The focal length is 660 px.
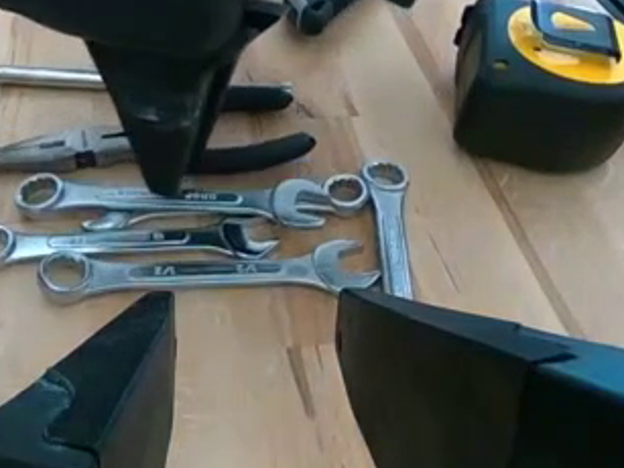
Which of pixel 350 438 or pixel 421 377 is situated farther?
pixel 350 438

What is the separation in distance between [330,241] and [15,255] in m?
0.123

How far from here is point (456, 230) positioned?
0.937 feet

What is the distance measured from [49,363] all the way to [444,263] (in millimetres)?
154

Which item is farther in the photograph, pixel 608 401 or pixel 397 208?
pixel 397 208

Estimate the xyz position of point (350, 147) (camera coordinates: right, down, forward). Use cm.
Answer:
(1.7, -4.0, 31.1)

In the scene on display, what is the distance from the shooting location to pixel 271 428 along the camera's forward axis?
0.209 metres

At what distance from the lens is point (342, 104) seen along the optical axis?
33.1cm

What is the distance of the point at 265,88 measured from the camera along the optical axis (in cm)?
31.7

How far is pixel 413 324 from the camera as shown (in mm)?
88

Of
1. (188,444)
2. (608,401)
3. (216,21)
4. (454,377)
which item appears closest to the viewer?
(608,401)

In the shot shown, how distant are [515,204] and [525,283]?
4.5 centimetres

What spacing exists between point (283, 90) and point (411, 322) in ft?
0.803

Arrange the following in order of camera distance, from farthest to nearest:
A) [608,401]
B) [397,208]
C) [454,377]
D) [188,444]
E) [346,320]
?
[397,208] > [188,444] > [346,320] > [454,377] > [608,401]

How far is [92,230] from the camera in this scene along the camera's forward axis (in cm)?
25.3

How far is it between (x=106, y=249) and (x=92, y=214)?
0.022 meters

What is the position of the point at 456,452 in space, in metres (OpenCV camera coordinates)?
(0.015, 0.023, 0.074)

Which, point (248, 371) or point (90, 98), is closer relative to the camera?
point (248, 371)

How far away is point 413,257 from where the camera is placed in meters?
0.271

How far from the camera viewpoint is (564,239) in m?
0.291

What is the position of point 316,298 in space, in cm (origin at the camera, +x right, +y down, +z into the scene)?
(0.1, 2.4, 24.9)

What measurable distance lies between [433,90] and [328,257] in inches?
5.20

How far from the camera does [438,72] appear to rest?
0.360 metres
